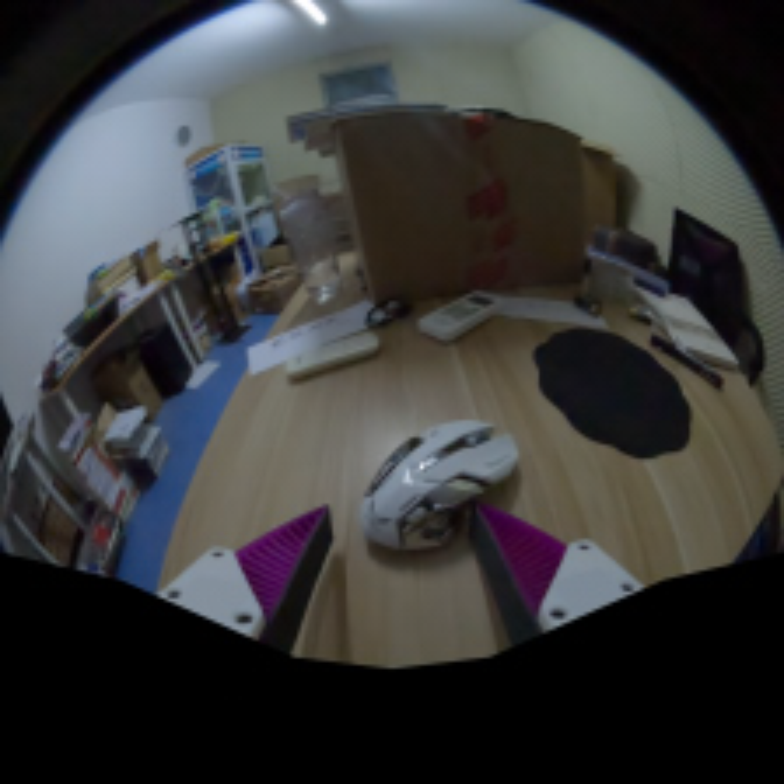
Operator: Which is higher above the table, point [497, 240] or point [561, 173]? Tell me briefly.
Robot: It's point [561, 173].
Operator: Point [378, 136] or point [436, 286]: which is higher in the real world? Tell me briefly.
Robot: Point [378, 136] is higher.
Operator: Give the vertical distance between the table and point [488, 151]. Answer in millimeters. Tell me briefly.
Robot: It's 237mm up.
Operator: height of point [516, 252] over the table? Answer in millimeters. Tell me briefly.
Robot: It's 64mm up.
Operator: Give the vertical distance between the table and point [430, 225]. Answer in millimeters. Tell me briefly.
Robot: It's 122mm up.
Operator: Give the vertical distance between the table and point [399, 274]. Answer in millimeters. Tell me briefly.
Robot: It's 52mm up.
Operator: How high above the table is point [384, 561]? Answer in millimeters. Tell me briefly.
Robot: Its height is 0mm.
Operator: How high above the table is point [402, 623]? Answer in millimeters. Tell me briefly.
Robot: Its height is 0mm.
